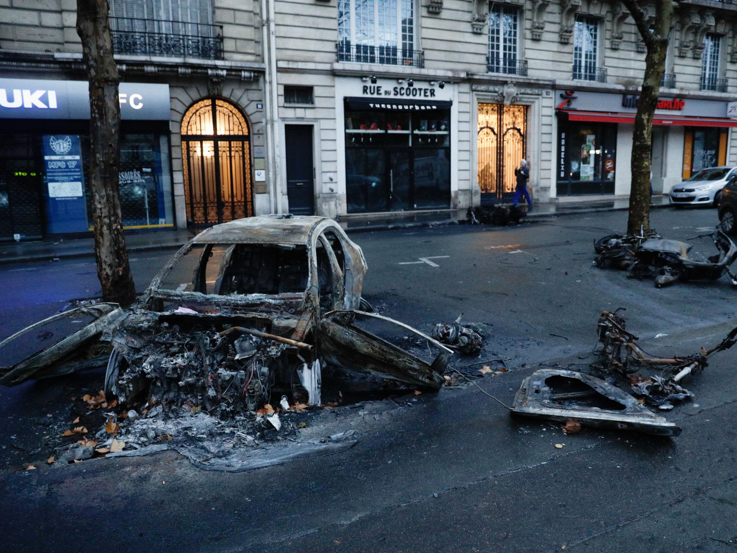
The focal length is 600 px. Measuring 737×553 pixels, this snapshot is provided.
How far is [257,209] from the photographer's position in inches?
788

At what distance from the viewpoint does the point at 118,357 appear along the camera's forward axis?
541 centimetres

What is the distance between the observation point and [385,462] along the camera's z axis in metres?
4.43

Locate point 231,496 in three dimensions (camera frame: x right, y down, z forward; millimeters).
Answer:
(-911, 1464, 4021)

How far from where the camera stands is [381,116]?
22.1m

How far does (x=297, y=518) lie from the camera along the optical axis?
373cm

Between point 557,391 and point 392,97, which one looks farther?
point 392,97

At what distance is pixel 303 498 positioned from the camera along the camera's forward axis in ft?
13.0

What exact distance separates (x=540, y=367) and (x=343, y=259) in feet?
9.03

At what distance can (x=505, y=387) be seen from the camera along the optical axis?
5.88 metres

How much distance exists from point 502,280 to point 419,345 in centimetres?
371

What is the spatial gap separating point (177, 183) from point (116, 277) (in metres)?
11.1

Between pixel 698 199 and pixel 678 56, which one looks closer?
pixel 698 199

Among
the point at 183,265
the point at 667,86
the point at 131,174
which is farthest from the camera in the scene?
the point at 667,86

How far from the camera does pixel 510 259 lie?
40.5ft

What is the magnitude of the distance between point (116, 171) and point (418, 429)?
5847mm

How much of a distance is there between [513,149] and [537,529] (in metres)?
23.4

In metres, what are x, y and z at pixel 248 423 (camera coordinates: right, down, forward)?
(-0.99, 1.22, 5.00)

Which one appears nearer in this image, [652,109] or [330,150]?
[652,109]

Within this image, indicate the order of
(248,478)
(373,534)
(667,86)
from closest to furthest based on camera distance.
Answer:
(373,534), (248,478), (667,86)

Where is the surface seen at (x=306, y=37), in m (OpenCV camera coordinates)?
(-2.09, -8.06, 20.32)

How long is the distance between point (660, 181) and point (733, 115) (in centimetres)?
510

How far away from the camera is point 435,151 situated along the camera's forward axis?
2318 cm
